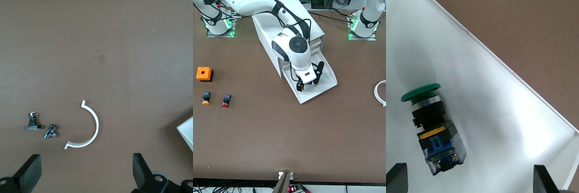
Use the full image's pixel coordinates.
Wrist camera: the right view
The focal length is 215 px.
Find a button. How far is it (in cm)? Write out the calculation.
Position in the image: (432, 127)
Endpoints: (419, 87), (451, 168)
Size in pixels = sqrt((451 - 419)**2 + (168 - 87)**2) = 87 px
True size ~ 7.7 cm
Depth = focal length * true size / size in pixels = 215 * 7.7 / 87 = 19.0 cm
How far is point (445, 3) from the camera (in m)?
0.294
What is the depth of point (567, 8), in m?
0.288
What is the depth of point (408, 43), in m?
0.225
